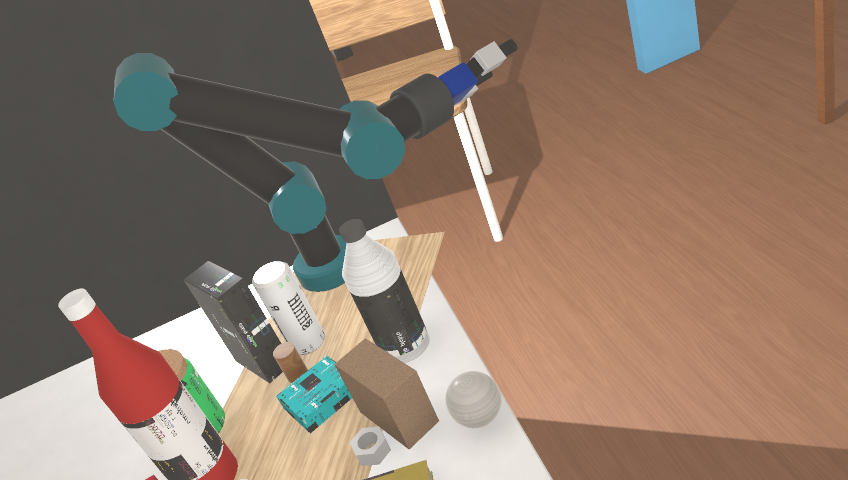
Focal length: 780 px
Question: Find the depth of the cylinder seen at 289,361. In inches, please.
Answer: ~40.1 in

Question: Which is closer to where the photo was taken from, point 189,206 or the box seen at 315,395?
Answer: the box seen at 315,395

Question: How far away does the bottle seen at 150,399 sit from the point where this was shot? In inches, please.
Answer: ~32.6 in

